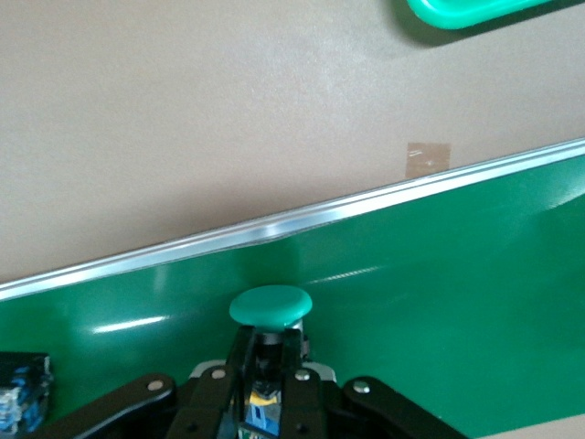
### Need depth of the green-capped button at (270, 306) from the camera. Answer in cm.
16.7 centimetres

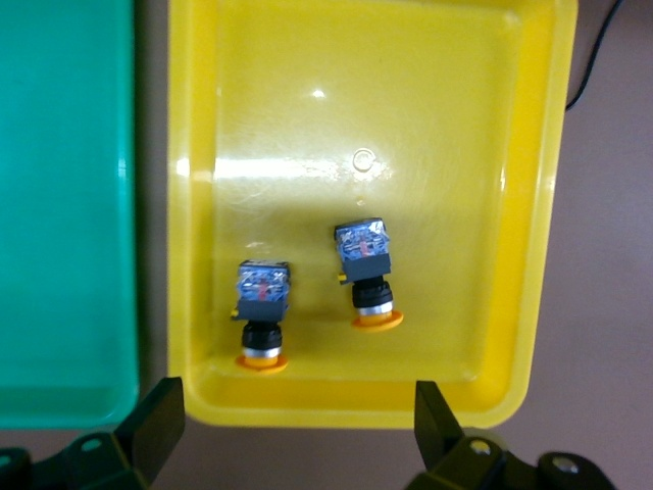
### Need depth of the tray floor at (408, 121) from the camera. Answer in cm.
29.1 centimetres

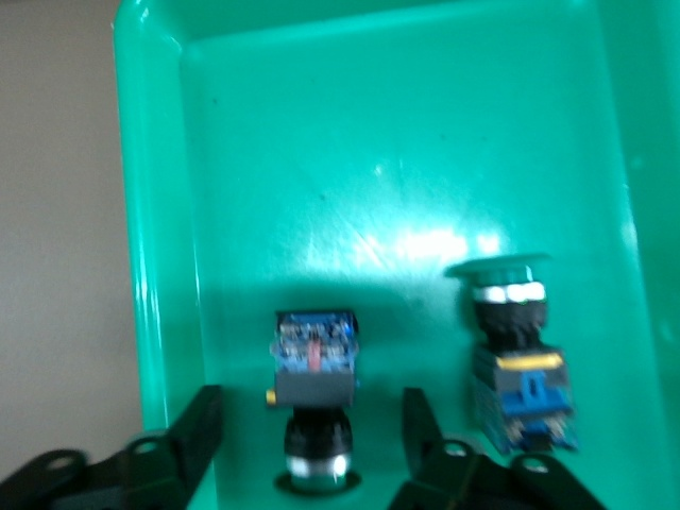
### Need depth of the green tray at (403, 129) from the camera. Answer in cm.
20.5 centimetres

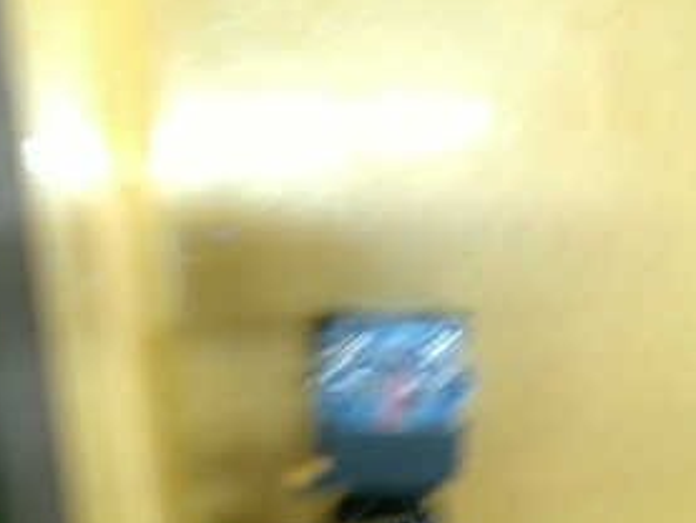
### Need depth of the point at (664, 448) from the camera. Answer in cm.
25.8 centimetres

